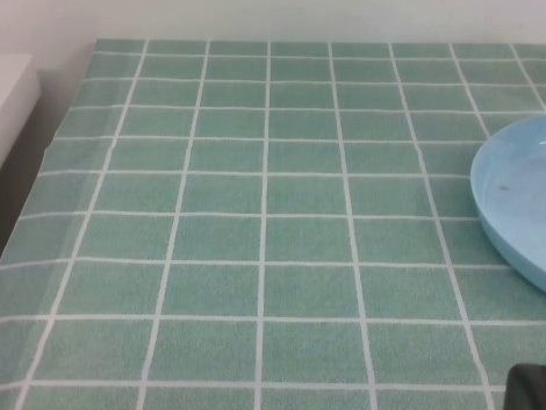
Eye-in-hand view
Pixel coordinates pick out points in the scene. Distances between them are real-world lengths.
1. Could you work out the distance between the spot at x=487, y=33 and the spot at x=378, y=373?
38.7 centimeters
2. Could you work out the distance between the spot at x=372, y=182 and the spot at x=199, y=203?
10.5 centimeters
3. Could you work out the distance between the spot at x=201, y=329 and the spot at x=142, y=344?
2.7 centimeters
4. What's the camera's distance to the spot at x=372, y=182?
42.7 centimeters
5. does the spot at x=199, y=203 sit further than 60 centimeters away from the lens
Nope
6. Estimate depth: the spot at x=201, y=329.
32.5 centimeters
7. Which lies at the greater depth: the spot at x=142, y=344 or the spot at x=171, y=210?
The spot at x=171, y=210
